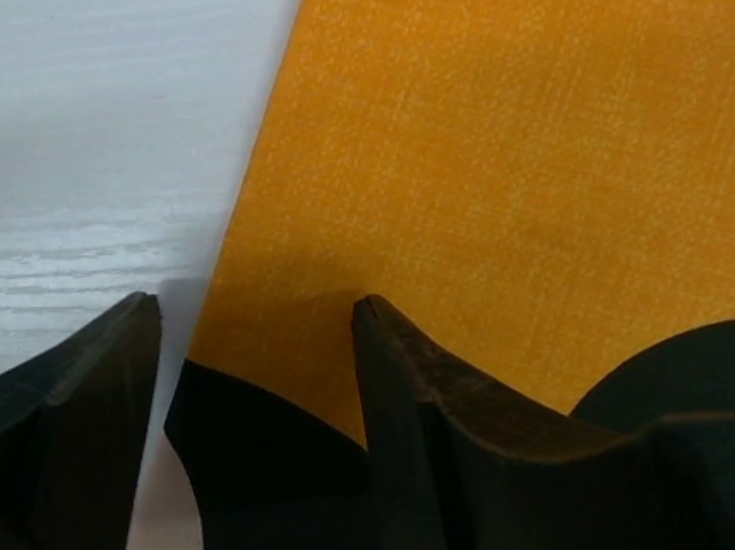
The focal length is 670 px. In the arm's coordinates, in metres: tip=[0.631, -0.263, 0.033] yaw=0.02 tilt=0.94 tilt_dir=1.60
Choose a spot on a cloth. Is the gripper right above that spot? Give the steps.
Cloth: pixel (542, 134)
Where the gripper would land: (256, 298)
Error right in the image: about 0.063 m
Error up in the image: about 0.036 m
Image right, in the arm's axes = (cos(yaw), sin(yaw)) = (cos(0.02), sin(0.02)) = (1.000, 0.020)
Image up, in the arm's axes = (-sin(yaw), cos(yaw)) = (-0.020, 1.000)
Move = error right * image right + error up * image up = 0.063 * (1.000, 0.020) + 0.036 * (-0.020, 1.000) = (0.062, 0.037) m
Goal = tip + move = (0.631, -0.263) + (0.062, 0.037) = (0.693, -0.226) m
Distance to move = sqrt(0.062^2 + 0.037^2) = 0.072 m
Lined up (within 0.02 m)? 0.072 >= 0.02, so no
